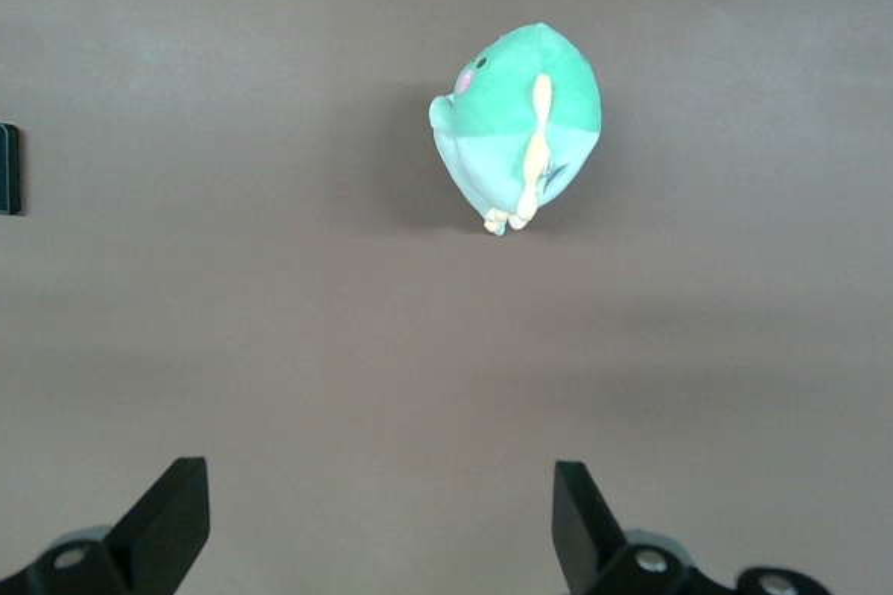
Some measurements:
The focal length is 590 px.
how far to the plush from gripper tips in each direction
A rough figure will do. Right: 7 cm, up: 12 cm and forward: 23 cm
